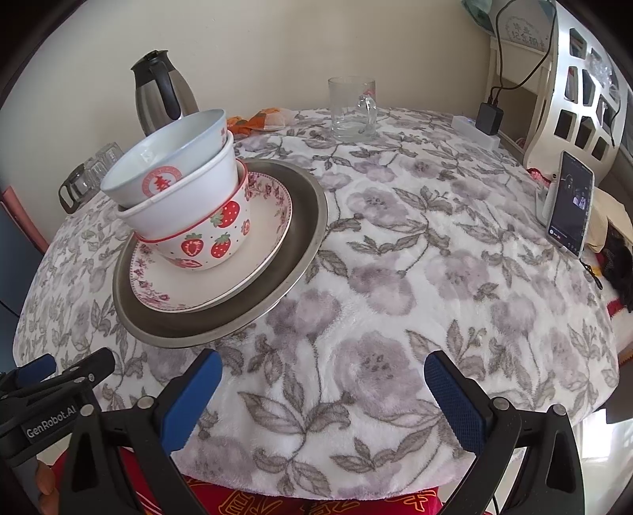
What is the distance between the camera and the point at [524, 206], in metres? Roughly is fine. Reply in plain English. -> From the lens, the point at [524, 206] is about 0.27 m away.
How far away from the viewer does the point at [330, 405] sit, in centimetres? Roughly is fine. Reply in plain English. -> The point at [330, 405] is at a depth of 17 cm.
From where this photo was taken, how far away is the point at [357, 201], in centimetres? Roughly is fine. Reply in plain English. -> Measured from the camera, the point at [357, 201] is 29 cm away.
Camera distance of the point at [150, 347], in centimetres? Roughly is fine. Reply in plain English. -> The distance from the camera to the point at [150, 347] is 20 cm.
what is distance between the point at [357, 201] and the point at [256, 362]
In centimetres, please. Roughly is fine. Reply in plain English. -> Measured point to point, the point at [357, 201] and the point at [256, 362] are 21 cm apart.
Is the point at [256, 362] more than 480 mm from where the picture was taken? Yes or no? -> No
